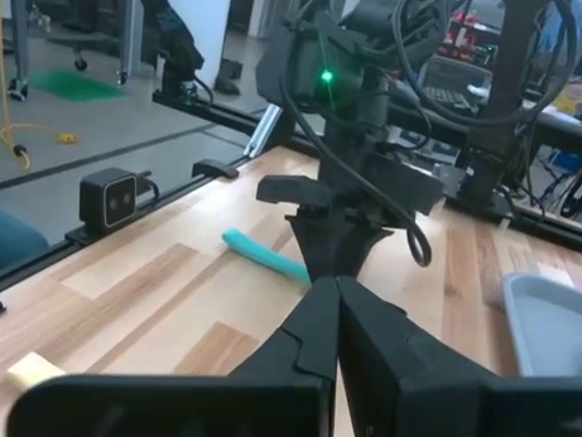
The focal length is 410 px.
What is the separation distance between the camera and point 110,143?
2632 mm

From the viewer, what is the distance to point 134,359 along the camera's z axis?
267mm

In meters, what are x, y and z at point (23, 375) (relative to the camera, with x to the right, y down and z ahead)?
(-0.148, 0.087, 0.226)

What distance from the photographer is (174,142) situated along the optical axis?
291.1cm

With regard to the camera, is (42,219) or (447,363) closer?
(447,363)

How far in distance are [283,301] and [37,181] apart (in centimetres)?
207.5

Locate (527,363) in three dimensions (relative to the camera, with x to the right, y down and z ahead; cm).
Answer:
(19.2, 11.8, 32.8)

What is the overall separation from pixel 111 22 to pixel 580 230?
4.576 metres

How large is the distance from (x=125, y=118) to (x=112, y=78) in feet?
3.337

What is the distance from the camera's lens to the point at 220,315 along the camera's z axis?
12.79 inches

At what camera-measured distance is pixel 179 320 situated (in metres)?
0.309

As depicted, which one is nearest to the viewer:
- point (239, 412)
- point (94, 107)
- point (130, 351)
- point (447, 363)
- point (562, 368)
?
point (239, 412)

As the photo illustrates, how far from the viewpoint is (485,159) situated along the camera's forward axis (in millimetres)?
668

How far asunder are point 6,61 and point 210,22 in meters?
1.725

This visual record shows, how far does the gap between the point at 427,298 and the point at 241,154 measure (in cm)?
38.1

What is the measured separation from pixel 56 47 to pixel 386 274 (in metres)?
4.550

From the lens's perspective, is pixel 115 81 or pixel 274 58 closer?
pixel 274 58

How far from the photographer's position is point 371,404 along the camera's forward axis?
0.236 feet

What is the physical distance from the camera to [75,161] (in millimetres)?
2299

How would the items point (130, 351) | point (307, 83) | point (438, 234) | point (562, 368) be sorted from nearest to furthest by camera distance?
point (130, 351) → point (307, 83) → point (562, 368) → point (438, 234)

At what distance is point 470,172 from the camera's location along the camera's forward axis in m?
0.692

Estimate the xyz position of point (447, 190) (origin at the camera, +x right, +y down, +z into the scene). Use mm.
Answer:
(267, -48, 693)

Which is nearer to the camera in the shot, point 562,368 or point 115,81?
point 562,368
